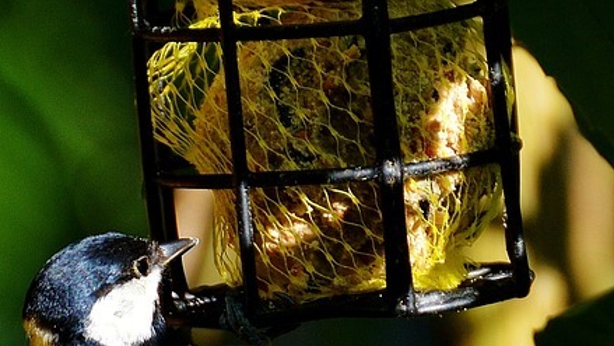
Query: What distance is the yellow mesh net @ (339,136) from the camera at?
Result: ~14.9 inches
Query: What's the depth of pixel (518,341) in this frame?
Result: ~18.4 inches
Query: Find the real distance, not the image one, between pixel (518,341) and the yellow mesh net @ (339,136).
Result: ~4.2 inches
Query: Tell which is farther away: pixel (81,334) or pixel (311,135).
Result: pixel (81,334)
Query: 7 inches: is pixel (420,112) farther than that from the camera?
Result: yes
